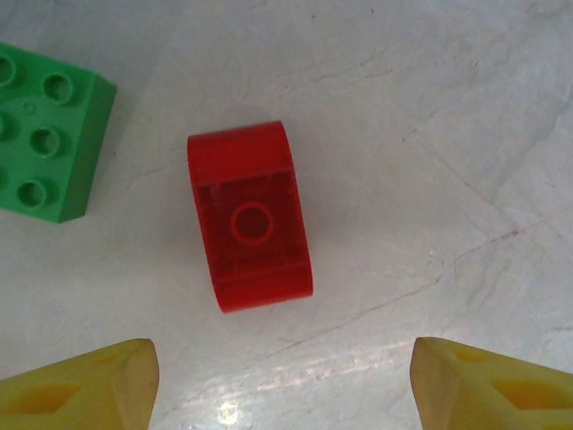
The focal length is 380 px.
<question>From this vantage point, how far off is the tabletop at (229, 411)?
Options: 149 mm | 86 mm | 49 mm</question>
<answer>149 mm</answer>
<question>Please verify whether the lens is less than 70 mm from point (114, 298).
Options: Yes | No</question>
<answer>No</answer>
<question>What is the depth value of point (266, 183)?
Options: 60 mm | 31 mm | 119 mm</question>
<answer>119 mm</answer>
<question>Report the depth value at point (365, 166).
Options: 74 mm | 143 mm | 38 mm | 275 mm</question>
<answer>143 mm</answer>
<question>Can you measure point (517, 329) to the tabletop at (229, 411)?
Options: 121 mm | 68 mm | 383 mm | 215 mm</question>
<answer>121 mm</answer>
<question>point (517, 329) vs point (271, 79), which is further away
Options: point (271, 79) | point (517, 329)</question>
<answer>point (517, 329)</answer>
